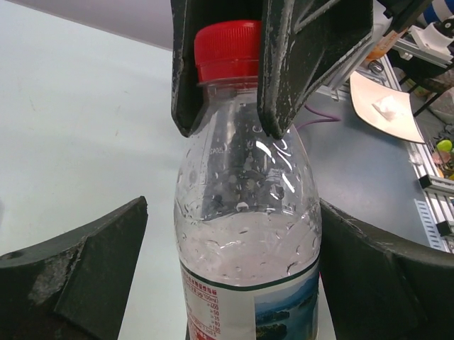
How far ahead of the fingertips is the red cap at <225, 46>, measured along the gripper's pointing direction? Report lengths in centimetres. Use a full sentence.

Counting only the direction the gripper points, the red cap at <225, 46> is ahead of the jaw tips by 1 centimetre.

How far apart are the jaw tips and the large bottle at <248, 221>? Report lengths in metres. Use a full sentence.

The gap from the gripper tips to the large bottle at <248, 221> is around 0.05 metres.

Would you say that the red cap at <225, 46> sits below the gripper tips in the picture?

No.

